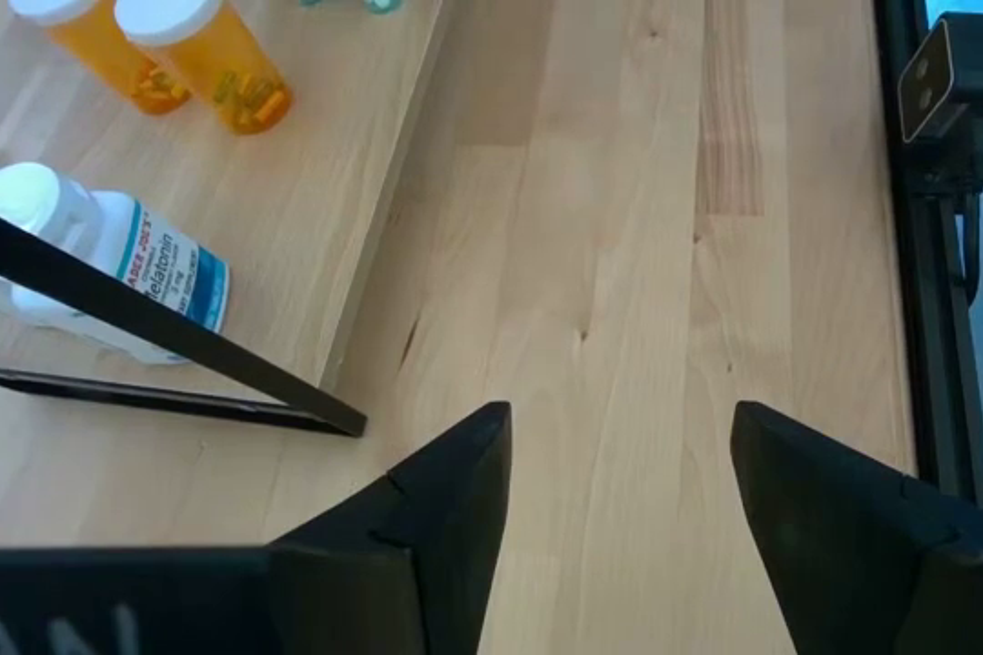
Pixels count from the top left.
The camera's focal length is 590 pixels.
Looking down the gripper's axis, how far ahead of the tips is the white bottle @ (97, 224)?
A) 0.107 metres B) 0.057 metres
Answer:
A) 0.107 metres
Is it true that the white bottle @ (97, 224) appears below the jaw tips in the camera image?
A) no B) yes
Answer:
A) no
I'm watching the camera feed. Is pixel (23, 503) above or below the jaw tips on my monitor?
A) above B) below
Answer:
B) below
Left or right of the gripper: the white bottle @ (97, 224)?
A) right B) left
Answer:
B) left
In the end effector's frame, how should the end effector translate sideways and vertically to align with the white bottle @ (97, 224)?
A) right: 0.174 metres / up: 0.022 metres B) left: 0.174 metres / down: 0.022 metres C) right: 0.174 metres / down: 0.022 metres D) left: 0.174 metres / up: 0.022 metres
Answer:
D) left: 0.174 metres / up: 0.022 metres
